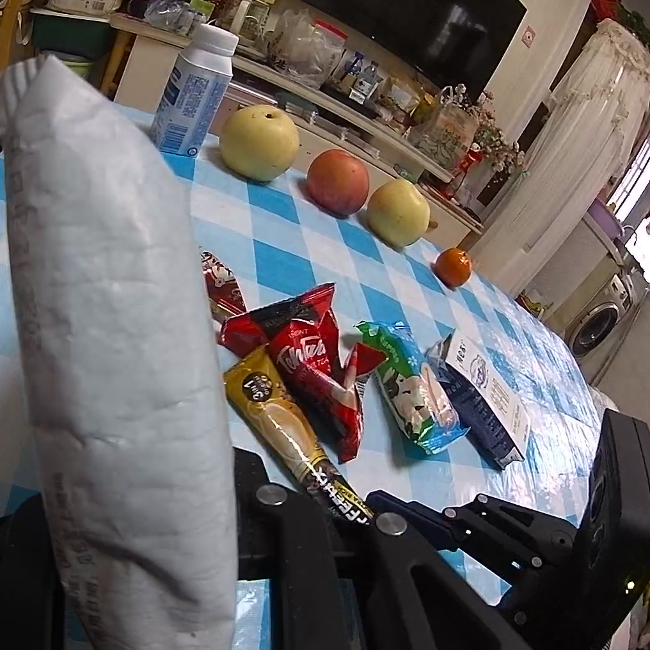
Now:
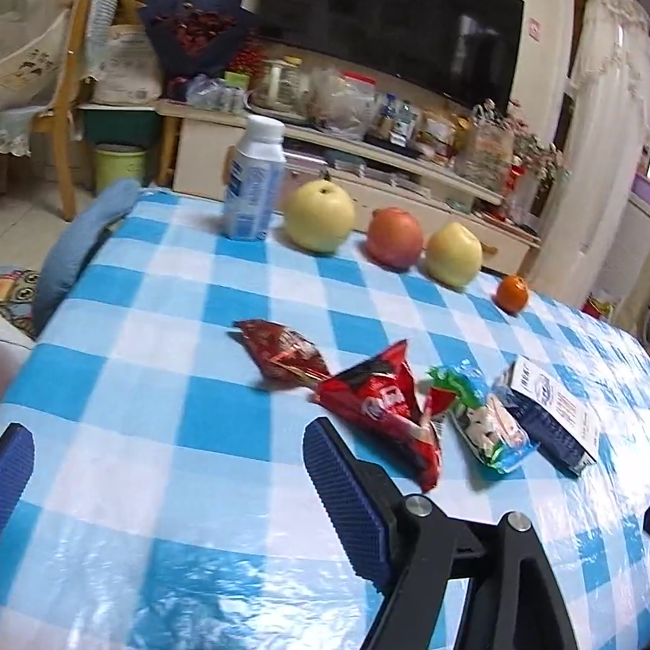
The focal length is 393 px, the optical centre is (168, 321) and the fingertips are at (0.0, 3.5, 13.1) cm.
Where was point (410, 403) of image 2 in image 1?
[331, 357]
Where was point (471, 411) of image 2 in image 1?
[401, 377]
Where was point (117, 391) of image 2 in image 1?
out of view
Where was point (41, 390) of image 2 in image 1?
out of view
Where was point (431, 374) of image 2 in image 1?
[361, 328]
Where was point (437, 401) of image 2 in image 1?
[363, 359]
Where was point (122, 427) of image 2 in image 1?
out of view
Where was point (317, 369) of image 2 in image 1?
[231, 300]
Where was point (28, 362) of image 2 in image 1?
out of view
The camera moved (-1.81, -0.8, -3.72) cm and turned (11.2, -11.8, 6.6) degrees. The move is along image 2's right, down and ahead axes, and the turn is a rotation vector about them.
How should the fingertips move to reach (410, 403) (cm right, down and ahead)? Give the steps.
In image 1: (331, 357)
Lens distortion: too large to triangulate
Estimated depth ~ 21.6 cm
Right of the camera ~ 15.7 cm
Down from the camera ~ 5.3 cm
From the fingertips = (right, down, depth) - fingertips = (15.7, 5.3, 21.6) - (0.0, 3.5, 13.1) = (15.7, 1.8, 8.5) cm
Between the fingers? no
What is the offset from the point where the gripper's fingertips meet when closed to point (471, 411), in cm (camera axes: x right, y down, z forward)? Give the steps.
In image 1: (401, 377)
Lens distortion: too large to triangulate
Estimated depth ~ 21.5 cm
Right of the camera ~ 21.8 cm
Down from the camera ~ 6.4 cm
From the fingertips = (right, down, depth) - fingertips = (21.8, 6.4, 21.5) - (0.0, 3.5, 13.1) = (21.8, 2.9, 8.4) cm
Between the fingers? no
